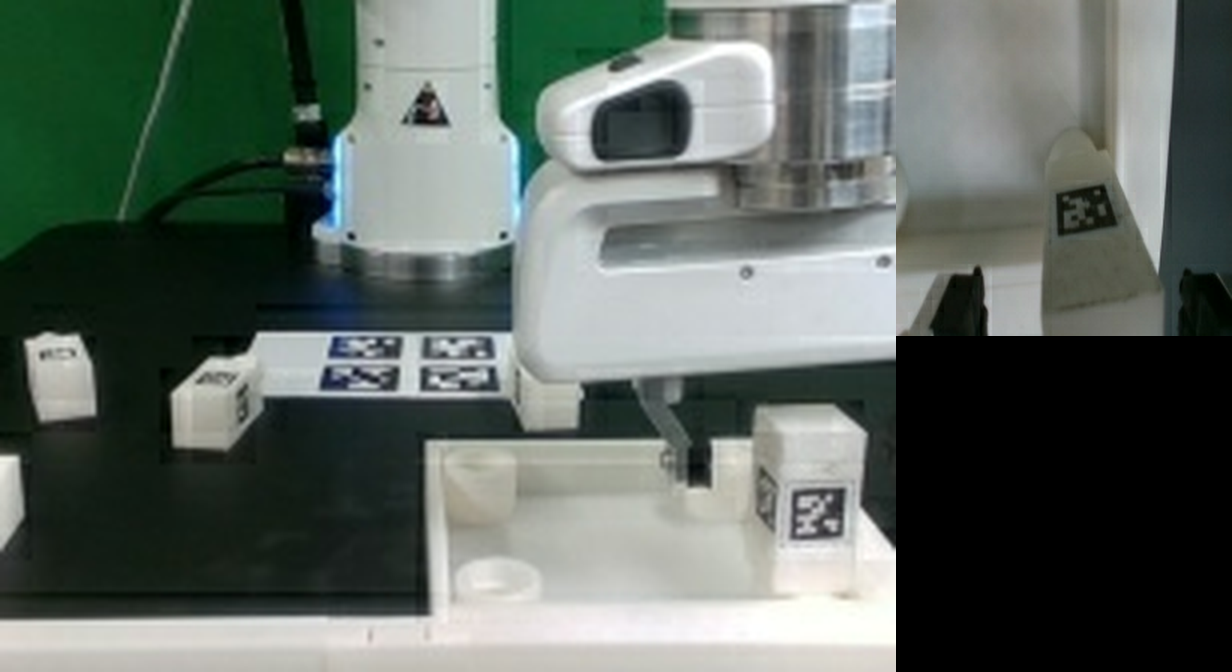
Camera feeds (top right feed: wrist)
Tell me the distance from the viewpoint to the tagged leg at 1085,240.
around 7.6 cm

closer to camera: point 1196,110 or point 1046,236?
point 1046,236

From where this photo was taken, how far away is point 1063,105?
around 13.9 cm

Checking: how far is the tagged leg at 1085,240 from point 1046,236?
around 1.4 cm

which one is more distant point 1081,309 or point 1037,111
point 1037,111

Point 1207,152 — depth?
around 15.5 cm

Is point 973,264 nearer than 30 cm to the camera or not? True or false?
true

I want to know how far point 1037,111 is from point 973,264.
around 6.0 cm

